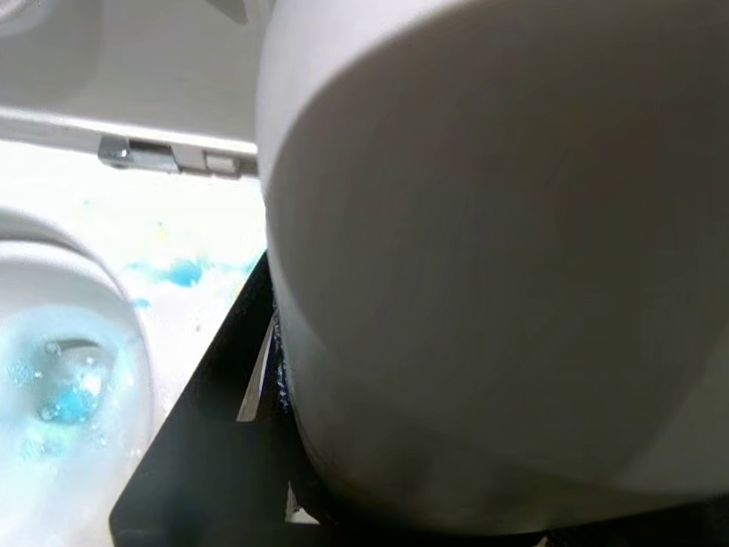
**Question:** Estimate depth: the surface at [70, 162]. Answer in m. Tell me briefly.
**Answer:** 0.404 meters, roughly.

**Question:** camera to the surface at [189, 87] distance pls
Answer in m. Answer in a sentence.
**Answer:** I'd say 0.328 meters.

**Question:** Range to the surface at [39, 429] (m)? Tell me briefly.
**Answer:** 0.531 meters or so.

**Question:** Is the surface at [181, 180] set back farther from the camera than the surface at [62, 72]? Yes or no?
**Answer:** Yes.

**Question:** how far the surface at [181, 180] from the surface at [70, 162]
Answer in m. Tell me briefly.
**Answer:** Roughly 0.081 meters in a straight line.

